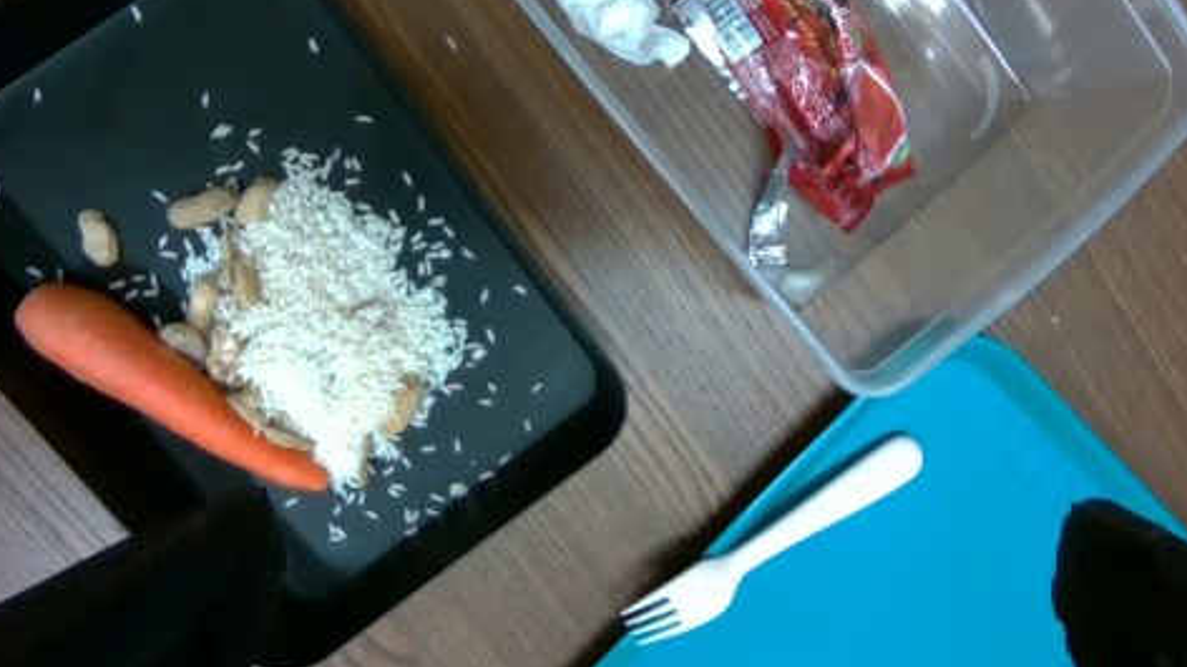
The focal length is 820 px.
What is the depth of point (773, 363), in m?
0.386
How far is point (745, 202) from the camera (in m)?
0.376
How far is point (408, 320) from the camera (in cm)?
34.9
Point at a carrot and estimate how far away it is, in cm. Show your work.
Position in the image: (84, 336)
Edge pixels: (29, 296), (320, 490)
Span in pixels = √((320 - 29)² + (490 - 296)²) = 350 px
True span ≈ 13.3 cm
Distance = focal length · true span / span in pixels = 820 · 13.3 / 350 = 31.2 cm
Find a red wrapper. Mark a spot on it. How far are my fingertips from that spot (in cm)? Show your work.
Where the fingertips would meet: at (666, 530), depth ≈ 9.5 cm
Red wrapper: at (773, 21), depth ≈ 34.7 cm
Forward = object depth - fingertip depth = 34.7 - 9.5 = 25.2 cm
Right of the fingertips ≈ 4.3 cm
Down from the fingertips ≈ -12.7 cm
Distance = √(forward² + right² + down²) = √(25.2² + 4.3² + (-12.7)²) = 28.5 cm
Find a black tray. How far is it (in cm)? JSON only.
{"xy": [179, 33], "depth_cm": 33.0}
